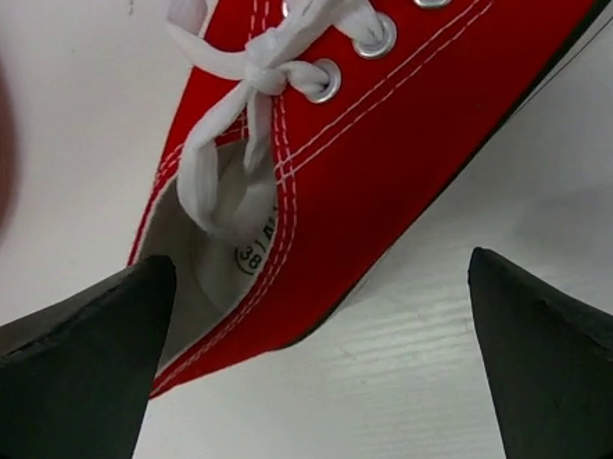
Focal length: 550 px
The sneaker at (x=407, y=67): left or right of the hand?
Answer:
right
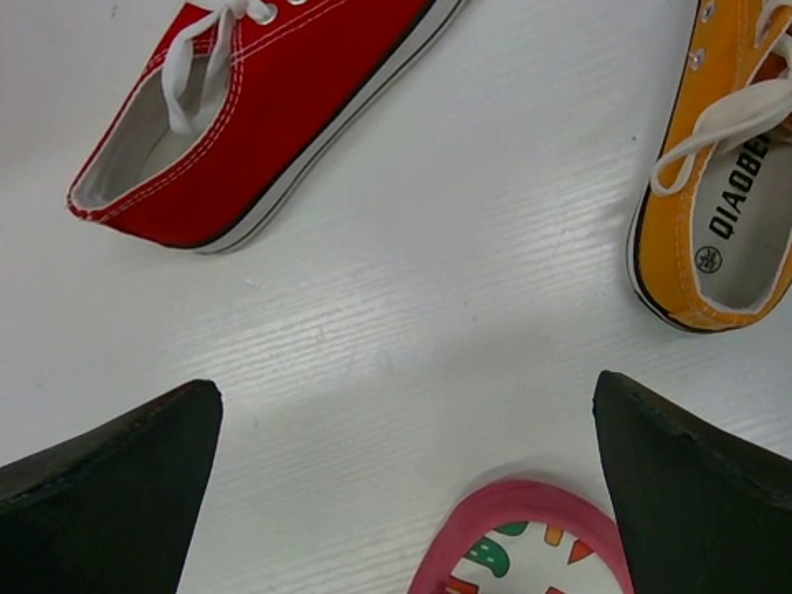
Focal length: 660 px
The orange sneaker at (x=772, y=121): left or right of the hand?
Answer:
right
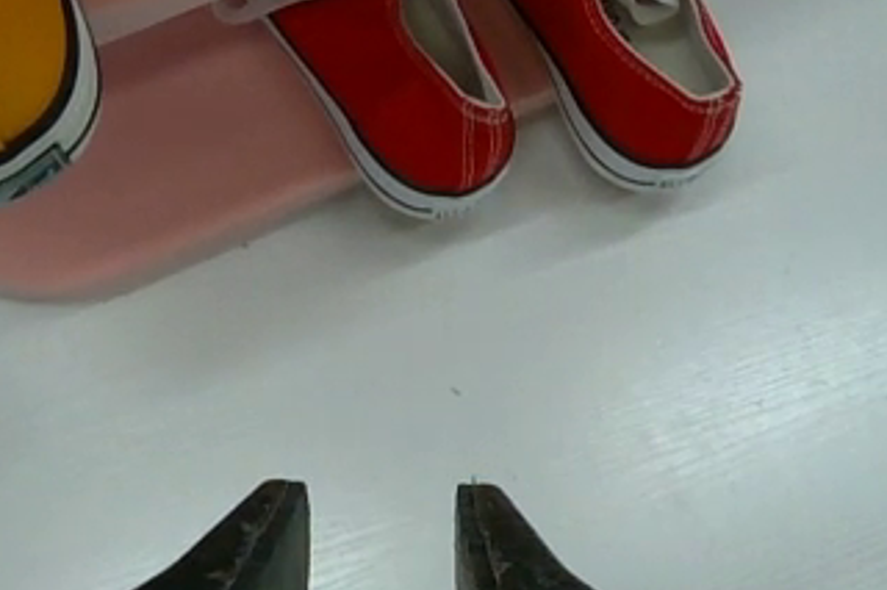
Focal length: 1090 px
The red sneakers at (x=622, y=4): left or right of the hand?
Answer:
right
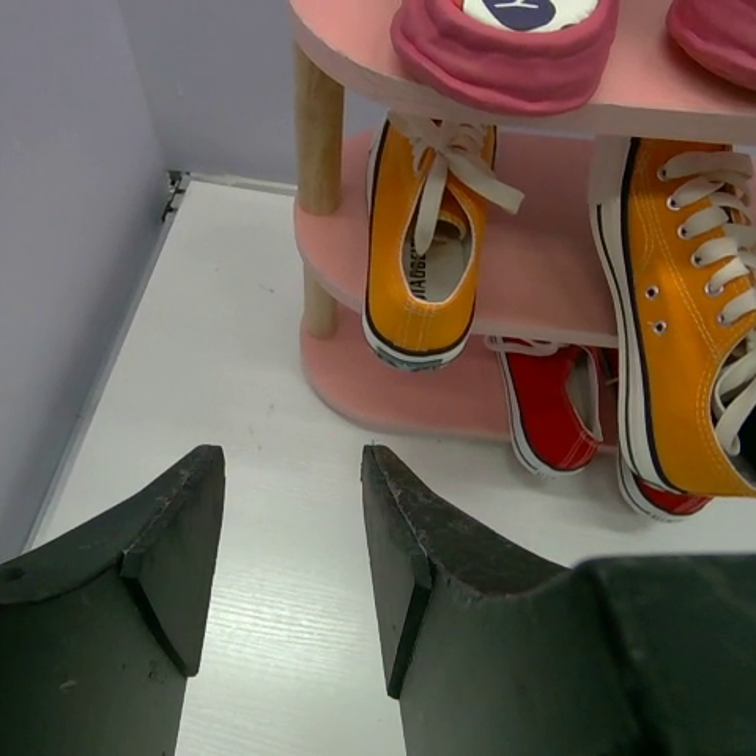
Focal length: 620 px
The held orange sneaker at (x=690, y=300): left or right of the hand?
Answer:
right
